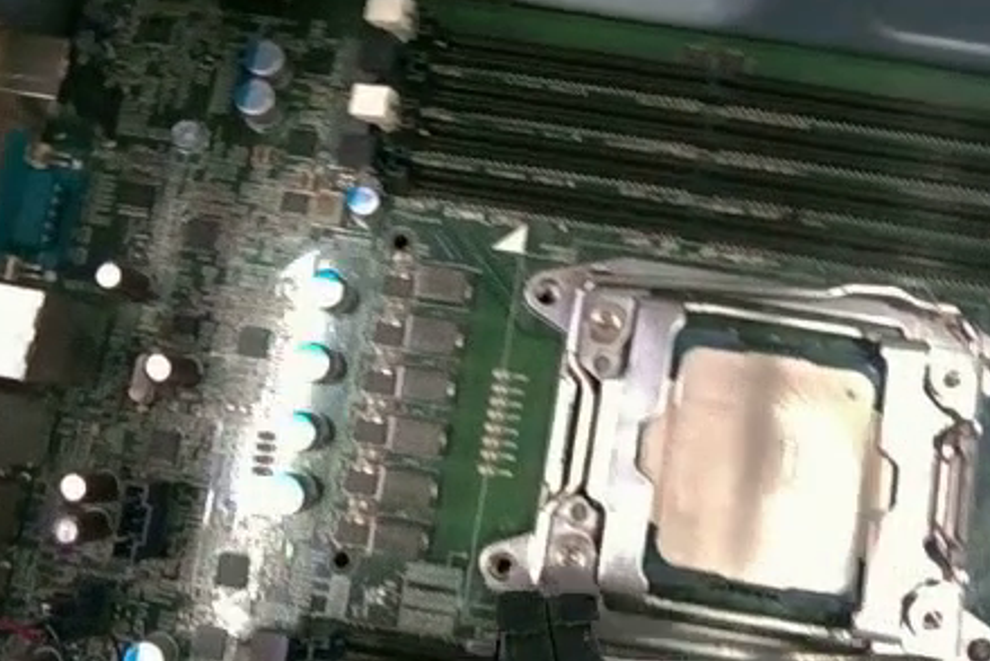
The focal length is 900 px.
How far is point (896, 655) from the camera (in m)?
0.171
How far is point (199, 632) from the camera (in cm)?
17.7
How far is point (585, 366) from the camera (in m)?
0.181
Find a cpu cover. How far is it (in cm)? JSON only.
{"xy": [610, 454], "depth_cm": 17.6}
